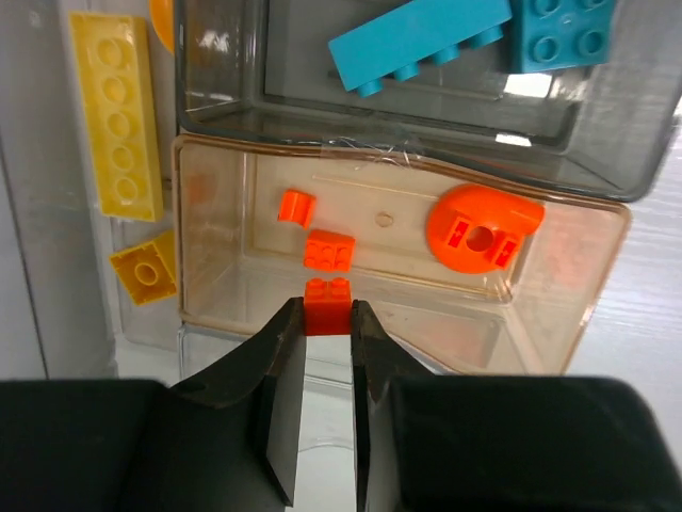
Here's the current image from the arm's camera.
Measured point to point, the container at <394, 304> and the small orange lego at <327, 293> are ten centimetres apart.
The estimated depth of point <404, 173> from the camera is twenty centimetres.
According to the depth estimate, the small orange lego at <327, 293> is fourteen centimetres from the camera.
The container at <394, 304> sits twenty-three centimetres from the camera.
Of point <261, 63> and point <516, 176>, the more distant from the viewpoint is point <261, 63>.
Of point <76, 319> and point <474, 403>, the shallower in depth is point <474, 403>.
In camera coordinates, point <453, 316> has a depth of twenty-three centimetres.
